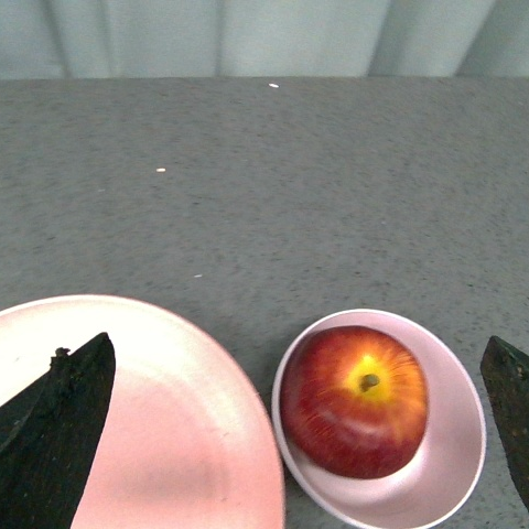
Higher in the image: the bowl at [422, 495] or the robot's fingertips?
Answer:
In the image, the robot's fingertips appear higher than the bowl at [422, 495].
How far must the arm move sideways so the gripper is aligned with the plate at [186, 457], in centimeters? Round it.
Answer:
Just about 5 centimeters to the left.
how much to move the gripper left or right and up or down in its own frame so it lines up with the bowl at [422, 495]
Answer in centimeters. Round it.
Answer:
Shift 8 centimeters to the right and 16 centimeters down.
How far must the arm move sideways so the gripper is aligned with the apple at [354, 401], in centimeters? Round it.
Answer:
Just about 4 centimeters to the right.
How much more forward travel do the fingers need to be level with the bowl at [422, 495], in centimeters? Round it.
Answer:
Still 7 centimeters.
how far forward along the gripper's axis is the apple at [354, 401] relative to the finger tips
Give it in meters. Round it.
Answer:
That'd be 0.08 meters.
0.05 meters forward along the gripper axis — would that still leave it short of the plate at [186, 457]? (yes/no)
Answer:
yes
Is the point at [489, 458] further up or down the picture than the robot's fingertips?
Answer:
The point at [489, 458] is further down in the picture.
